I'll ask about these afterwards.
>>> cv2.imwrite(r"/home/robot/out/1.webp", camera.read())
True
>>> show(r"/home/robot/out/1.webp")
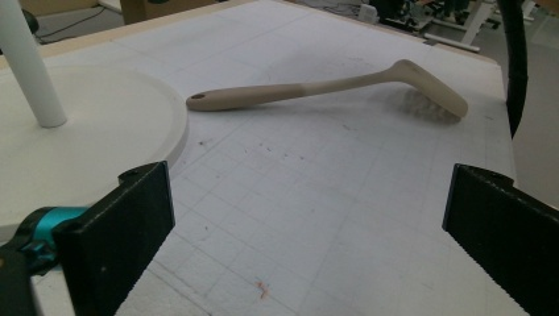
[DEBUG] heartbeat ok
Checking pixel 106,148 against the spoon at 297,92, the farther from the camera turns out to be the spoon at 297,92.
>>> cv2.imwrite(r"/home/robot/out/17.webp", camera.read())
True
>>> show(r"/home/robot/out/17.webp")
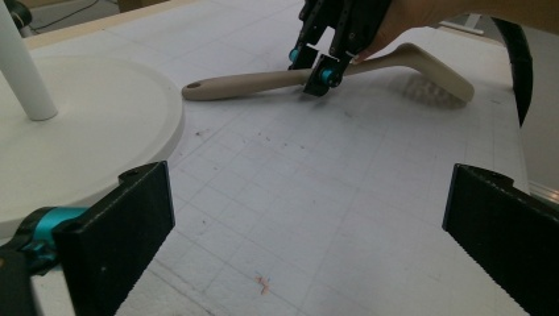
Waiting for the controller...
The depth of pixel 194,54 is 345 millimetres.
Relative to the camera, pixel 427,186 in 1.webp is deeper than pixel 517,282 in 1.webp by 169 millimetres.
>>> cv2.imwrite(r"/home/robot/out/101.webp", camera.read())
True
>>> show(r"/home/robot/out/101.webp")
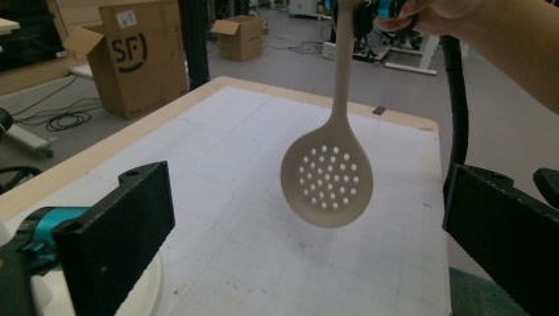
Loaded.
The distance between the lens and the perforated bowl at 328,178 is 295 millimetres.
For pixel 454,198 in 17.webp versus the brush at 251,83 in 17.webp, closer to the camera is pixel 454,198 in 17.webp.
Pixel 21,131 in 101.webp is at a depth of 1535 millimetres.
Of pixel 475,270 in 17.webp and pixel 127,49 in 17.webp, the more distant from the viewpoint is pixel 127,49 in 17.webp.
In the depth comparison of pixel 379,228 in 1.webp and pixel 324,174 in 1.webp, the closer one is pixel 379,228 in 1.webp.
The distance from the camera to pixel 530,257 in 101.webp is 66 millimetres.
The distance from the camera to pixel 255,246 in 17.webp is 167 millimetres.
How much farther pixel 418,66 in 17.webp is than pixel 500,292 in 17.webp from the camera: 142 millimetres.
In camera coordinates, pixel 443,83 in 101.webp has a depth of 2712 millimetres.
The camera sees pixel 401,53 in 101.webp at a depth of 3493 millimetres.
